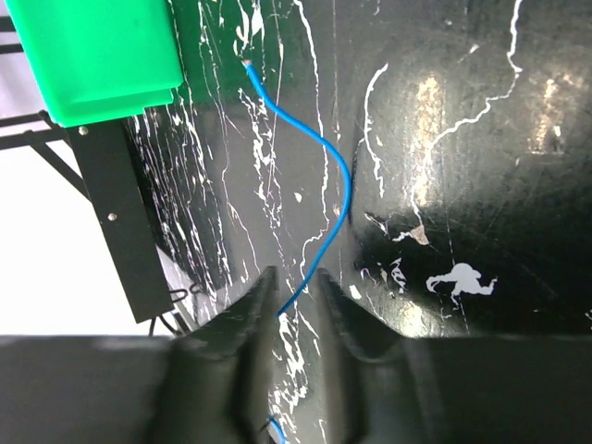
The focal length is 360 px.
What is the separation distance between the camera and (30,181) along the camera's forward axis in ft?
2.007

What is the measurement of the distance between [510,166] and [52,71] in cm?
21.6

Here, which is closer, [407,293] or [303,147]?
[407,293]

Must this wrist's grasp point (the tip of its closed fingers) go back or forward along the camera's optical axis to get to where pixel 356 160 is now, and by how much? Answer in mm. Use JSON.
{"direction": "back", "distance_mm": 25}

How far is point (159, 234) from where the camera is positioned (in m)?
0.519

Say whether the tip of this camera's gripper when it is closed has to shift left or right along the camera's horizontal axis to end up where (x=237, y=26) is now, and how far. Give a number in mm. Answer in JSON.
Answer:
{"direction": "left", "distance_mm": 26}

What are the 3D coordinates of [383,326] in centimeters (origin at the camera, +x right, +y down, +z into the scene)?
(1.9, 2.3, 8.4)

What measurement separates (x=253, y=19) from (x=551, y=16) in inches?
4.47

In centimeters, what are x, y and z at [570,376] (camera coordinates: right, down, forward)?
(2.4, 1.3, 3.2)

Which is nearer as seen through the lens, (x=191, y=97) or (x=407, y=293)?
(x=407, y=293)

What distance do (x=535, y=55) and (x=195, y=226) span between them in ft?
1.002

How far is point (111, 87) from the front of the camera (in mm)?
206

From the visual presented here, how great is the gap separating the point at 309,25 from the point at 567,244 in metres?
0.100

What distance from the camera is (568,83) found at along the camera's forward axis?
0.068 meters

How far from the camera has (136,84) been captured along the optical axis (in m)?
0.214

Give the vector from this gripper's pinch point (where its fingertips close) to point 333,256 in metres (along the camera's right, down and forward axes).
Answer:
(0.016, -0.006, 0.007)

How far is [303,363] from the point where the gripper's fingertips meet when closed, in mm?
102

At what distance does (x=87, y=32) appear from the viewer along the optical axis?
0.635 ft

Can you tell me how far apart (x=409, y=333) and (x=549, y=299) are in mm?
55

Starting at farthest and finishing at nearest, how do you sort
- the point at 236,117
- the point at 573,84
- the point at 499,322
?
1. the point at 236,117
2. the point at 499,322
3. the point at 573,84

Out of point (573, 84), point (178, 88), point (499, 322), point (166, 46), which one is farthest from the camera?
point (178, 88)

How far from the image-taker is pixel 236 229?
0.247 m

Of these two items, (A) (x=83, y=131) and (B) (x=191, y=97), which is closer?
(B) (x=191, y=97)

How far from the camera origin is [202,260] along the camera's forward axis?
1.184ft

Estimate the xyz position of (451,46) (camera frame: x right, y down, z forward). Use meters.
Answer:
(0.035, -0.042, 0.084)

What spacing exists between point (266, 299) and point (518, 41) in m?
0.086

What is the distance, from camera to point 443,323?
11.5cm
